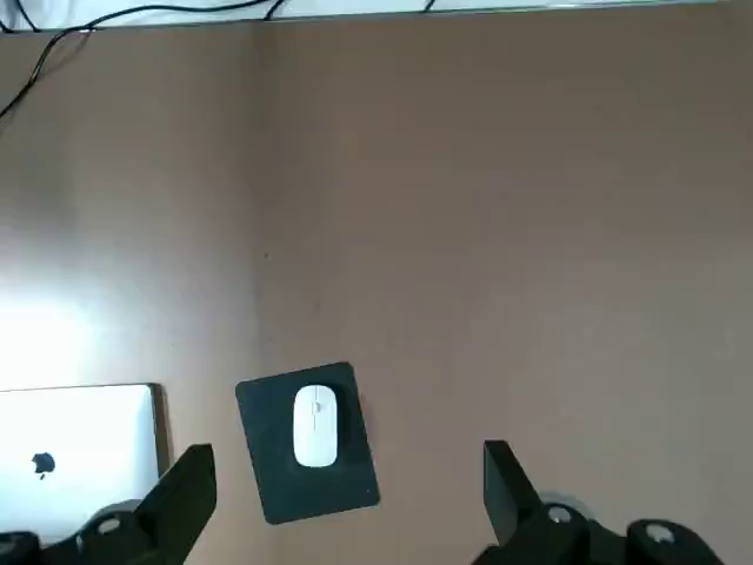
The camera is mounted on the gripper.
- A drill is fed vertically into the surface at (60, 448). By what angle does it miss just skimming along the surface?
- approximately 89 deg
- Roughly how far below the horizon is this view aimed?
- approximately 86 deg
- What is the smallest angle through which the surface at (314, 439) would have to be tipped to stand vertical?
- approximately 85 deg
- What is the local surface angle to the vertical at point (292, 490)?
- approximately 90 deg
